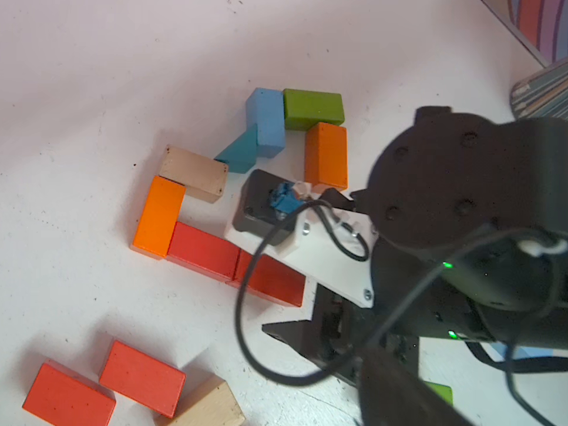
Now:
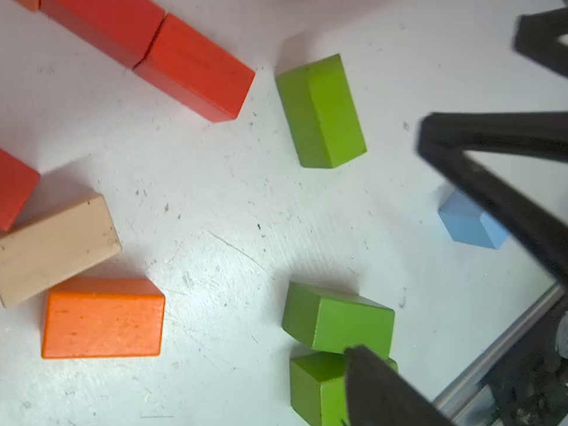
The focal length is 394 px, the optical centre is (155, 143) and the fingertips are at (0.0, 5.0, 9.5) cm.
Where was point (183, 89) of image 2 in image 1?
[261, 292]
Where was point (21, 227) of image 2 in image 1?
[180, 412]
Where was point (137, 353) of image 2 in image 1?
out of view
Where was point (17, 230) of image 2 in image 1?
[179, 415]
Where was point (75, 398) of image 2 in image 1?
out of view
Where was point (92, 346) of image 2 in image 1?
out of view
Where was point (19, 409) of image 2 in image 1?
out of view
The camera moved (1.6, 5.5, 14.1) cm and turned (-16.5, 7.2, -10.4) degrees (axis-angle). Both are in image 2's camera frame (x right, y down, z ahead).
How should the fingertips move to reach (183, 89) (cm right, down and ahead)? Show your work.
In image 1: (261, 292)
Lens distortion: small, but non-square pixels can throw off triangulation
Depth ≈ 21.2 cm
Right of the camera ≈ 1.5 cm
Down from the camera ≈ -2.7 cm
From the fingertips = (right, down, depth) − fingertips = (1.5, -2.7, 21.2) − (0.0, 5.0, 9.5) = (1.5, -7.7, 11.7) cm
If I closed now, would that point be between the fingertips? no
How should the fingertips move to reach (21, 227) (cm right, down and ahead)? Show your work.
In image 1: (180, 412)
Lens distortion: small
With the camera's turn undone = (180, 412) rotated by (16.5, -7.2, 10.4) degrees = (97, 267)
Disparity in x = 97 − 21 = 76 px
Pixels from centre = 97 − 155 = -58 px
Depth = (focal length × move right − pixels from centre × move ahead) / disparity = (394 × 1.6 − (-58) × 14.1) / 76 = (630.4 − (-817.8)) / 76 = 1448.2 / 76 = 19.1 cm
Right of the camera ≈ -6.5 cm
Down from the camera ≈ 3.8 cm
From the fingertips = (right, down, depth) − fingertips = (-6.5, 3.8, 19.1) − (0.0, 5.0, 9.5) = (-6.5, -1.2, 9.6) cm
If I closed now, would that point be between the fingertips? no
